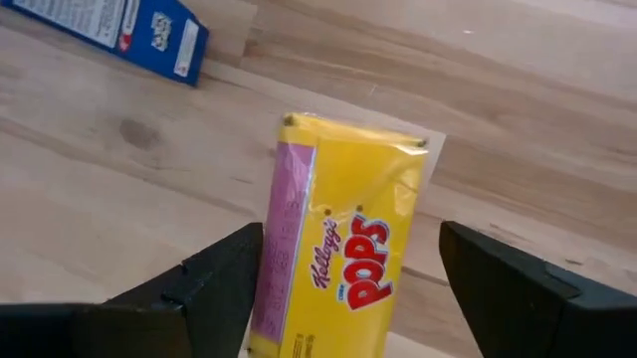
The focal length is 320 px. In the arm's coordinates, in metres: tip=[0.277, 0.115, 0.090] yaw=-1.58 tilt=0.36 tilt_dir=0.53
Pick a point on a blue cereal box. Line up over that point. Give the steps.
Blue cereal box: pixel (149, 31)
Where the gripper would land: (356, 233)
Gap right in the image ≈ -0.111 m
Gap up in the image ≈ 0.091 m
Image right, in the arm's axes = (cos(yaw), sin(yaw)) = (cos(-1.58), sin(-1.58)) = (-0.009, -1.000)
Image up, in the arm's axes = (-sin(yaw), cos(yaw)) = (1.000, -0.009)
Move = gap right · image right + gap up · image up = -0.111 · (-0.009, -1.000) + 0.091 · (1.000, -0.009) = (0.092, 0.110) m
New position = tip + move = (0.277, 0.115) + (0.092, 0.110) = (0.369, 0.225) m
Distance to move = √(0.092² + 0.110²) = 0.143 m
Lined up already (within 0.02 m)? 0.143 ≥ 0.02, so no
